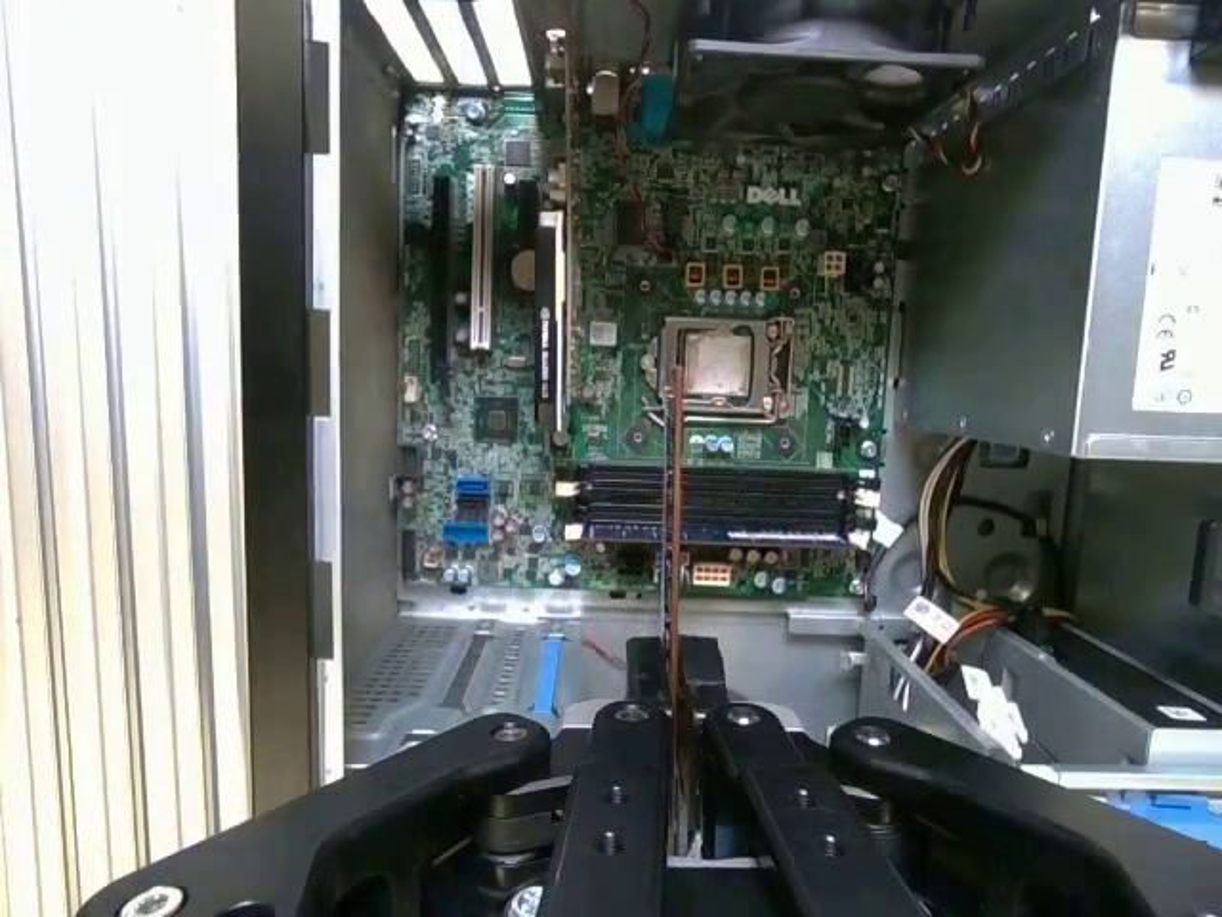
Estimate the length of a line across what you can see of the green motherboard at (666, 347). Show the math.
True size ≈ 24.4 cm
Edge pixels: (402, 338), (887, 356)
Apparent size = √((887 - 402)² + (356 - 338)²) = 485 px
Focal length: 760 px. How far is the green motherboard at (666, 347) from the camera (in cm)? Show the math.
Distance from the camera = focal length · true size / apparent size = 760 · 24.4 / 485 = 38.2 cm
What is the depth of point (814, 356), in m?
0.382
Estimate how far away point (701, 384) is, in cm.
37.7
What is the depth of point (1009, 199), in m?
0.288
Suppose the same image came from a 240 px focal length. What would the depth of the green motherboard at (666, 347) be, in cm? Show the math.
Distance from the camera = focal length · true size / apparent size = 240 · 24.4 / 485 = 12.1 cm
